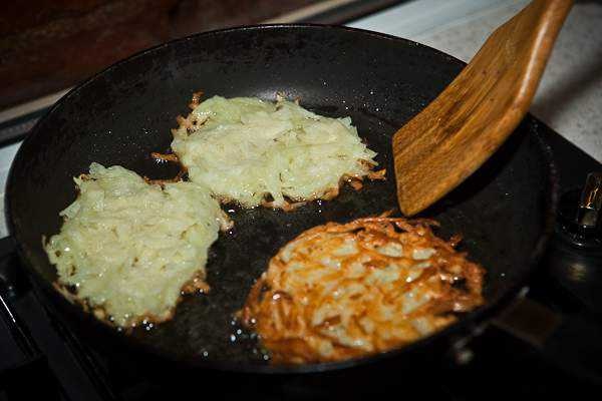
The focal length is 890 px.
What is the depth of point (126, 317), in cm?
41.6
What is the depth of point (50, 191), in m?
0.456
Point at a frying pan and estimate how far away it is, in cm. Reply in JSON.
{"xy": [259, 234], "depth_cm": 45.2}
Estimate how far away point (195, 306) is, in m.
0.422
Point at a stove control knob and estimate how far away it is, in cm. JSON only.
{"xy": [583, 214], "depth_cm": 44.4}
